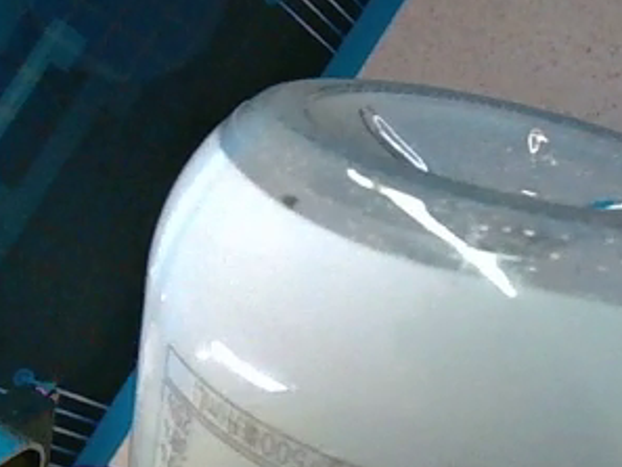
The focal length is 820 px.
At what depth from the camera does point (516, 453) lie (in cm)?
6.0

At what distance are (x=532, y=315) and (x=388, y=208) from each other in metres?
0.014

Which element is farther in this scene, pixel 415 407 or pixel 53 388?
pixel 53 388

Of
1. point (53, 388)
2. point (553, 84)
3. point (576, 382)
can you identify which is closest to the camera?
point (576, 382)

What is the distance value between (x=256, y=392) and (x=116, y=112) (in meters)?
0.708

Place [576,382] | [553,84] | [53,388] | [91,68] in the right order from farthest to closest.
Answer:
[53,388], [91,68], [553,84], [576,382]

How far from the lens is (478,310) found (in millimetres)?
61

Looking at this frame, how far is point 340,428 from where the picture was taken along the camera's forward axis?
0.062 meters

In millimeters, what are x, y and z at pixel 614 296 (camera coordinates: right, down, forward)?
(24, 5, 63)

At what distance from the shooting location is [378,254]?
62 millimetres

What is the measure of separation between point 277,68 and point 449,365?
2.542ft

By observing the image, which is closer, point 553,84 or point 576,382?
point 576,382

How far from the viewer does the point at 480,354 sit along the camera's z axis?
0.060 meters

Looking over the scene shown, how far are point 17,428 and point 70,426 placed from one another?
720 millimetres

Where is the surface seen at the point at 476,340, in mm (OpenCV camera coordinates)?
(12, 8, 60)

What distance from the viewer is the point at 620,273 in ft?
0.212

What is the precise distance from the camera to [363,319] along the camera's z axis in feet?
0.202

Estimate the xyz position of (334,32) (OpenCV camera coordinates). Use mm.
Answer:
(25, -204, 838)

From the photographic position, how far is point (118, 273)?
795 millimetres

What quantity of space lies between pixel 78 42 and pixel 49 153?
0.322 ft

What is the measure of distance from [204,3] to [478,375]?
2.410ft

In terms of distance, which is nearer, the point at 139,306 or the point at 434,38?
the point at 434,38

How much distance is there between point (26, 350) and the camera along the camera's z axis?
2.524ft
